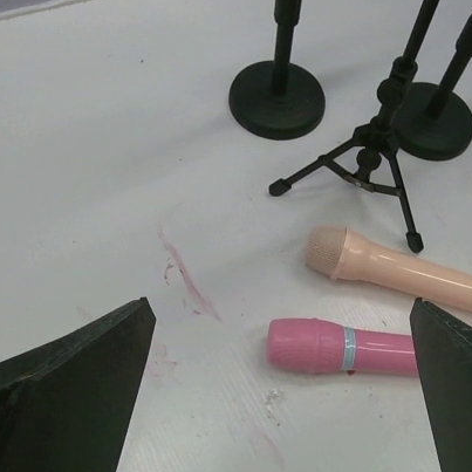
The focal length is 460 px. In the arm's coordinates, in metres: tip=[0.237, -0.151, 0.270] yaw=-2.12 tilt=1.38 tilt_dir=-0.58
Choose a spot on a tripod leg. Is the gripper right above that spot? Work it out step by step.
Tripod leg: pixel (412, 237)
Spot straight below the gripper: (256, 428)
Error right in the image ≈ 0.146 m
Error up in the image ≈ 0.176 m
Image right, in the arm's axes = (cos(yaw), sin(yaw)) = (cos(-2.12), sin(-2.12)) = (-0.522, -0.853)
Image up, in the arm's axes = (-sin(yaw), cos(yaw)) = (0.853, -0.522)
Move = error right × image right + error up × image up = 0.146 × (-0.522, -0.853) + 0.176 × (0.853, -0.522) = (0.074, -0.216) m
Target = tip + move = (0.237, -0.151) + (0.074, -0.216) = (0.311, -0.367) m
Length of the move = √(0.074² + (-0.216)²) = 0.228 m
Lined up (within 0.02 m)? 0.228 ≥ 0.02, so no
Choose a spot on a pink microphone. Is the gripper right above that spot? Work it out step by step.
Pink microphone: pixel (309, 346)
Spot straight below the gripper: (256, 428)
Error right in the image ≈ 0.039 m
Error up in the image ≈ 0.057 m
Image right, in the arm's axes = (cos(yaw), sin(yaw)) = (cos(-2.12), sin(-2.12)) = (-0.522, -0.853)
Image up, in the arm's axes = (-sin(yaw), cos(yaw)) = (0.853, -0.522)
Move = error right × image right + error up × image up = 0.039 × (-0.522, -0.853) + 0.057 × (0.853, -0.522) = (0.028, -0.063) m
Target = tip + move = (0.237, -0.151) + (0.028, -0.063) = (0.265, -0.214) m
Length of the move = √(0.028² + (-0.063)²) = 0.069 m
Lined up (within 0.02 m)? 0.069 ≥ 0.02, so no
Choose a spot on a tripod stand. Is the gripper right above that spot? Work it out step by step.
Tripod stand: pixel (376, 141)
Spot straight below the gripper: (256, 428)
Error right in the image ≈ 0.094 m
Error up in the image ≈ 0.228 m
Image right, in the arm's axes = (cos(yaw), sin(yaw)) = (cos(-2.12), sin(-2.12)) = (-0.522, -0.853)
Image up, in the arm's axes = (-sin(yaw), cos(yaw)) = (0.853, -0.522)
Move = error right × image right + error up × image up = 0.094 × (-0.522, -0.853) + 0.228 × (0.853, -0.522) = (0.145, -0.199) m
Target = tip + move = (0.237, -0.151) + (0.145, -0.199) = (0.382, -0.350) m
Length of the move = √(0.145² + (-0.199)²) = 0.246 m
Lined up (within 0.02 m)? 0.246 ≥ 0.02, so no
